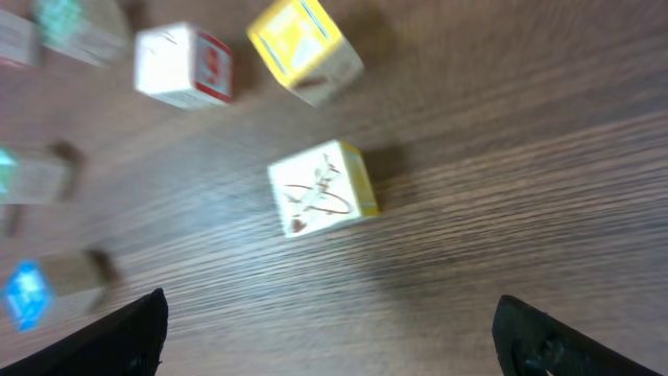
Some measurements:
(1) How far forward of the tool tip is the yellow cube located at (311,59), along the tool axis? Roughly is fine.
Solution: Roughly 7 cm.
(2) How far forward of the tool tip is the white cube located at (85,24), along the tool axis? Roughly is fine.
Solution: Roughly 13 cm.
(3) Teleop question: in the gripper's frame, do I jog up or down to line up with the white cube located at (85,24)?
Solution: Up.
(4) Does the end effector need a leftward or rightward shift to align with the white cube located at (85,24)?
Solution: Left.
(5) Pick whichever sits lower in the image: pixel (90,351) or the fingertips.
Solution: Pixel (90,351).
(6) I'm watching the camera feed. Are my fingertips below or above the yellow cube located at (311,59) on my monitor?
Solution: Below.
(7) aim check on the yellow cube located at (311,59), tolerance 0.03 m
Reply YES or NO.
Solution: NO.
